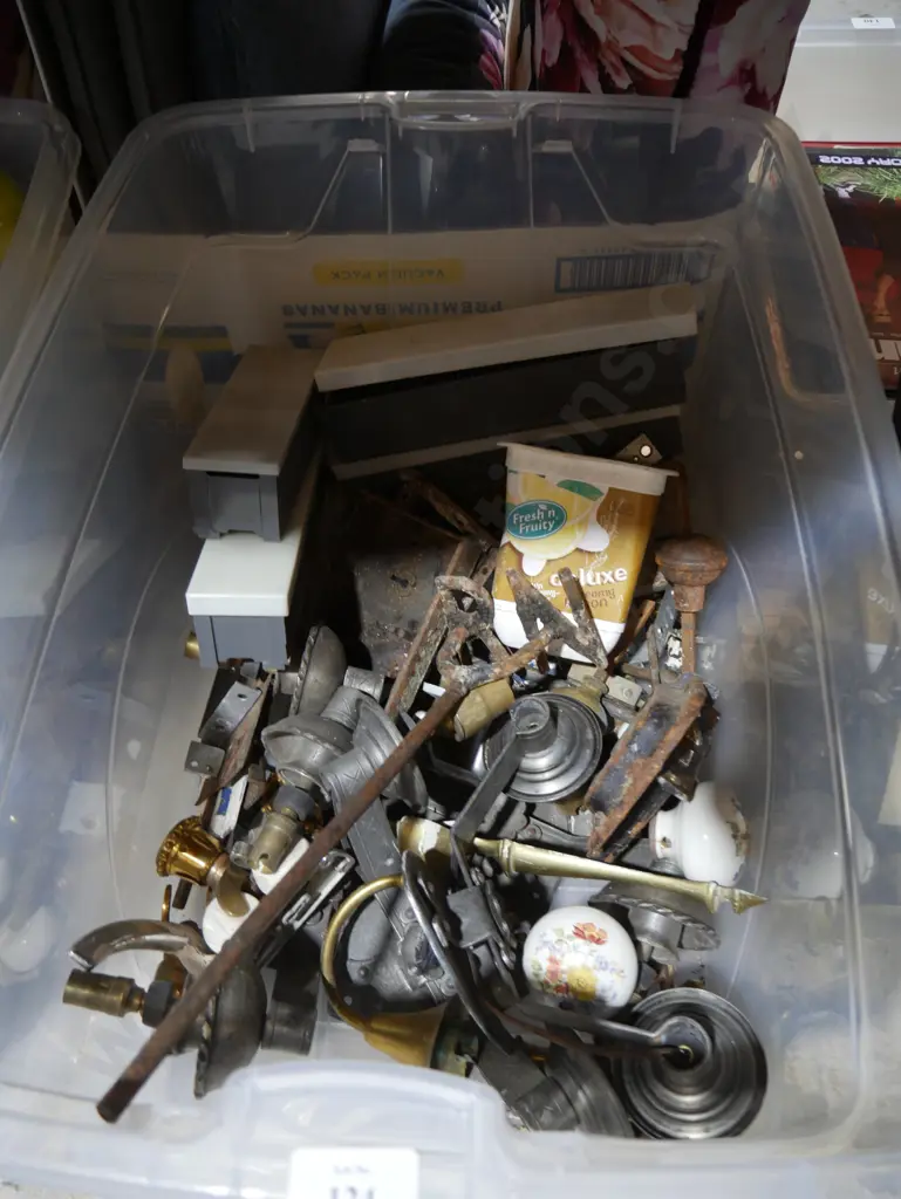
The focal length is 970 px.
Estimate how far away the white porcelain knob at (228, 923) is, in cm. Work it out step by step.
Opposite edges: (255, 897), (211, 951)
Actual span: about 3.5 cm
Span in pixels = sqrt((255 - 211)^2 + (951 - 897)^2) = 70 px
Distance from the camera = focal length * actual span / span in pixels = 970 * 3.5 / 70 = 48.5 cm
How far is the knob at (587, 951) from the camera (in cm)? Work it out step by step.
Opposite edges: (521, 957), (637, 957)
Actual span: about 5.8 cm
Span in pixels = 637 - 521 = 116 px
Distance from the camera = focal length * actual span / span in pixels = 970 * 5.8 / 116 = 48.5 cm
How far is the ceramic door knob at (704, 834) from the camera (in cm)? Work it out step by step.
Opposite edges: (703, 782), (703, 882)
Actual span: about 5.2 cm
Span in pixels = 882 - 782 = 100 px
Distance from the camera = focal length * actual span / span in pixels = 970 * 5.2 / 100 = 50.4 cm
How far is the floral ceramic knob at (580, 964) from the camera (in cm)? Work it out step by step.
Opposite edges: (521, 959), (638, 959)
Actual span: about 5.8 cm
Span in pixels = 638 - 521 = 117 px
Distance from the camera = focal length * actual span / span in pixels = 970 * 5.8 / 117 = 48.1 cm
